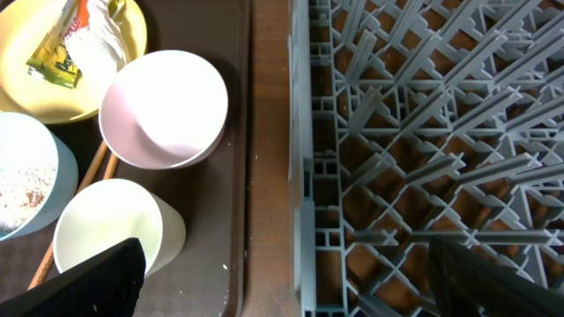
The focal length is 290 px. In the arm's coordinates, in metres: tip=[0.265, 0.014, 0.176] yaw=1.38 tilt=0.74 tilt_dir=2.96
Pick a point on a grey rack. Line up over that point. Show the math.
Grey rack: pixel (423, 132)
Where the gripper would land: (282, 254)
Offset right in the picture ≈ 0.141 m
Offset up in the picture ≈ 0.116 m
Picture right, in the arm's axes = (cos(yaw), sin(yaw)) = (cos(1.38), sin(1.38)) = (0.190, 0.982)
Picture up, in the arm's axes = (-sin(yaw), cos(yaw)) = (-0.982, 0.190)
Move = offset right × picture right + offset up × picture up = 0.141 × (0.190, 0.982) + 0.116 × (-0.982, 0.190) = (-0.087, 0.161) m
New position = tip + move = (0.265, 0.014) + (-0.087, 0.161) = (0.178, 0.175) m
Distance to move = √((-0.087)² + 0.161²) = 0.183 m
Lined up before moving (within 0.02 m)? 0.183 ≥ 0.02, so no
